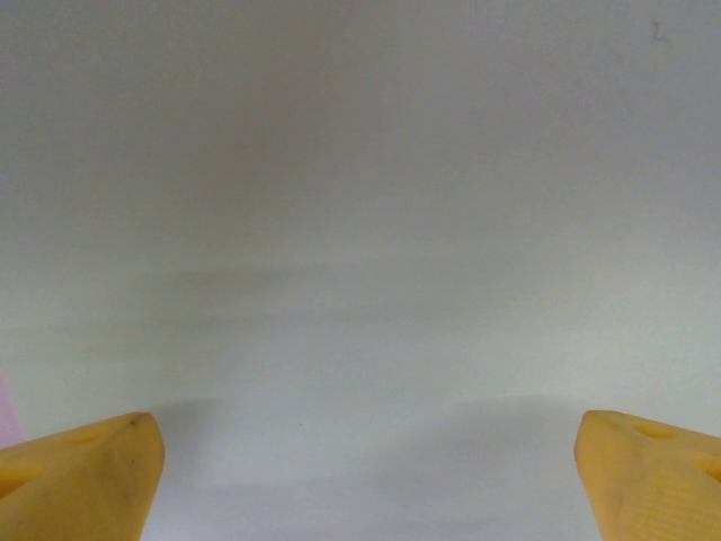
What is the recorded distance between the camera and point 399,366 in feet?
0.391

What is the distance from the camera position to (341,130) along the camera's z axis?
9.9cm

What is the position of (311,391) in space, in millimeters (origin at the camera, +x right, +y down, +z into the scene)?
(-13, 33, 120)

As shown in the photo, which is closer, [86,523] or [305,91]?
[86,523]

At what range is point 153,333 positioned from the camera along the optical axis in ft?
0.371

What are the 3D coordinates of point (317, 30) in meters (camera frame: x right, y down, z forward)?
(-0.009, -0.050, 0.093)

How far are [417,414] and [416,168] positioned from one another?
0.067 meters

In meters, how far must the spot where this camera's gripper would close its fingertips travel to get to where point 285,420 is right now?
0.038

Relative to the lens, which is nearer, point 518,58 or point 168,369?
point 518,58

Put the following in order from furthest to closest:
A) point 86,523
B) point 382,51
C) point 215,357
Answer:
point 215,357, point 382,51, point 86,523

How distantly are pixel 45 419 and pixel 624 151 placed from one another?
0.540ft

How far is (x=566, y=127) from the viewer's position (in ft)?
0.331

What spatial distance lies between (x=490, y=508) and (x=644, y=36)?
0.133 m

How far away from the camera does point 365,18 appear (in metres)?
0.092

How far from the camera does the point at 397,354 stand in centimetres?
11.8

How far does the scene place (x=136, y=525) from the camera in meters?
0.086

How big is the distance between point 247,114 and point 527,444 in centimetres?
11.7

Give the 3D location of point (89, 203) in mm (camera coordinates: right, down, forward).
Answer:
(-63, -15, 102)

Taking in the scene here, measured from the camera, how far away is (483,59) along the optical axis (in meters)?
0.096

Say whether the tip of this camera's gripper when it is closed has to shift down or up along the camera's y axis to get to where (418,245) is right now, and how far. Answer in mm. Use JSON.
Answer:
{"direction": "up", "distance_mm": 41}

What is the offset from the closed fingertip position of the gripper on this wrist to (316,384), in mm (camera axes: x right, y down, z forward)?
(-14, -4, 26)

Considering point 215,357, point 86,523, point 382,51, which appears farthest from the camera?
point 215,357

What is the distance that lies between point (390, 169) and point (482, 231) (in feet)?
0.090

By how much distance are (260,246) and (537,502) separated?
0.376 feet

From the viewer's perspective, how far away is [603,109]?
0.328ft

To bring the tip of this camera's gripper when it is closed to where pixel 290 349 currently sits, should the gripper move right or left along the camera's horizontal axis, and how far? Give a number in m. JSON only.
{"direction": "left", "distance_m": 0.020}
